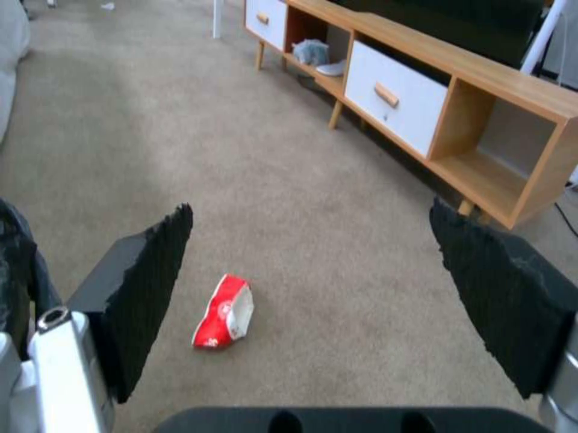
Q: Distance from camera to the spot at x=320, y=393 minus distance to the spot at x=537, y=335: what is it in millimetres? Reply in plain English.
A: It's 526 mm farther away.
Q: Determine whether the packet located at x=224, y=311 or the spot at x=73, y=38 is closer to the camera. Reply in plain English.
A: The packet located at x=224, y=311 is nearer.
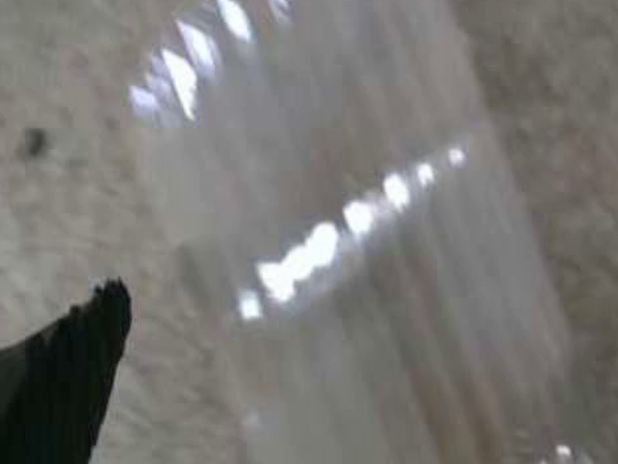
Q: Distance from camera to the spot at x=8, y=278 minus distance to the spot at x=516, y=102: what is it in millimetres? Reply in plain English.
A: It's 41 mm farther away.
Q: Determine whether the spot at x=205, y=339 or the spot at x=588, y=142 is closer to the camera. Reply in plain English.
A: The spot at x=588, y=142 is nearer.
